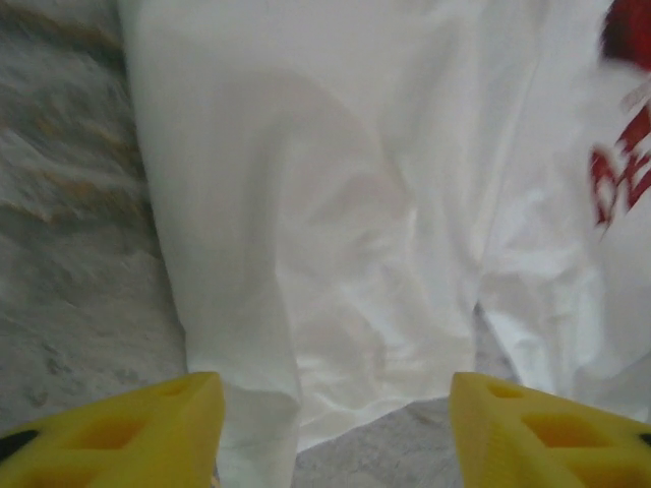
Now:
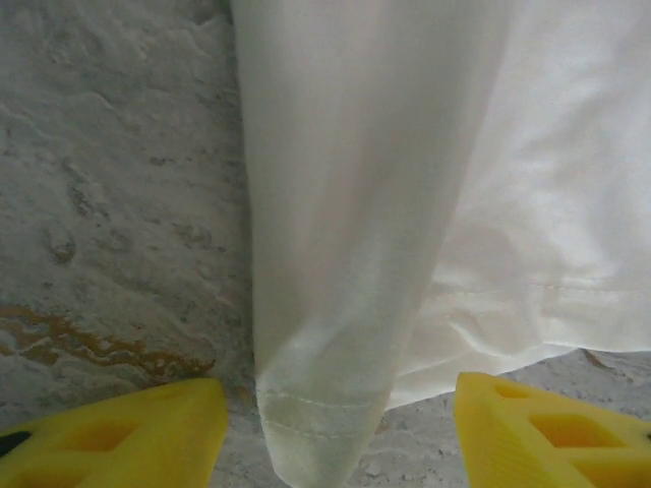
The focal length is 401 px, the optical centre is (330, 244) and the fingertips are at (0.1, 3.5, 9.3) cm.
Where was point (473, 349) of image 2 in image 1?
[331, 408]
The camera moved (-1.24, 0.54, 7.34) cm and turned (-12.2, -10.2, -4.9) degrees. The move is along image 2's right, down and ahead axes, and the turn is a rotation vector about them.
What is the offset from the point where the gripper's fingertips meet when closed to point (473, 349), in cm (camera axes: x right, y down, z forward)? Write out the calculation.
Match in image 1: (331, 408)
Lens distortion: small
With the camera's turn undone = (331, 408) rotated by (12.2, 10.2, 4.9) degrees = (391, 319)
Shift in x = 391 − 473 = -82 px
Pixels from centre = 391 − 330 = 61 px
Depth = (focal length × move right − pixels from centre × move ahead) ÷ shift = (401 × (-1.24) − 61 × 7.34) ÷ (-82) = (-497.24 − 447.74) ÷ (-82) = -944.98 ÷ (-82) = 11.5 cm
Right of the camera = (x − centre x) × depth ÷ focal length = (473 − 330) × 11.5 ÷ 401 = 4.1 cm
Down from the camera = (y − centre y) × depth ÷ focal length = (349 − 244) × 11.5 ÷ 401 = 3.0 cm
Offset = (right, down, depth) − fingertips = (4.1, 3.0, 11.5) − (0.1, 3.5, 9.3) = (4.0, -0.5, 2.2) cm
Would the fingertips close on that exact spot? no
